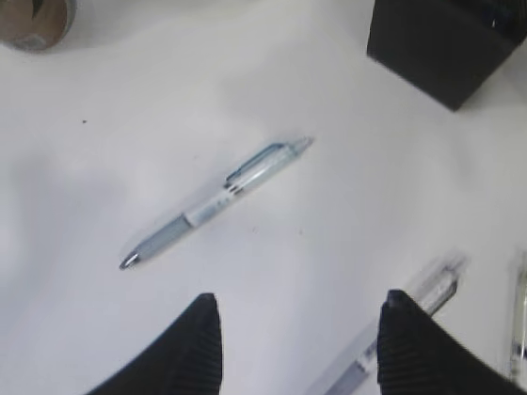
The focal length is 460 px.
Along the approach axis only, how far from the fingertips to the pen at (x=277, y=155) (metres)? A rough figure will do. 0.19 metres
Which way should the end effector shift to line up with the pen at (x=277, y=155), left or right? left
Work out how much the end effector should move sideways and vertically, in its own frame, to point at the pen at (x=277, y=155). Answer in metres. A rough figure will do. left 0.01 metres, down 0.02 metres
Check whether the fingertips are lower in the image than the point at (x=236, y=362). no
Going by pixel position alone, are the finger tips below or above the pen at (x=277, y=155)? below
